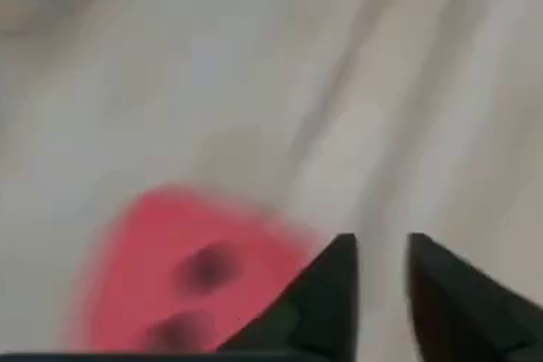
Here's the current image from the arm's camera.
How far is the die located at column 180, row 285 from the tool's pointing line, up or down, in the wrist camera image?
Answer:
Down by 8.8 centimeters
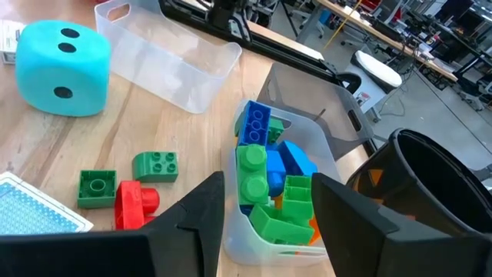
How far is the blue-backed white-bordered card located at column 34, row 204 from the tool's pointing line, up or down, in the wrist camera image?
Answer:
Down by 7.0 centimeters
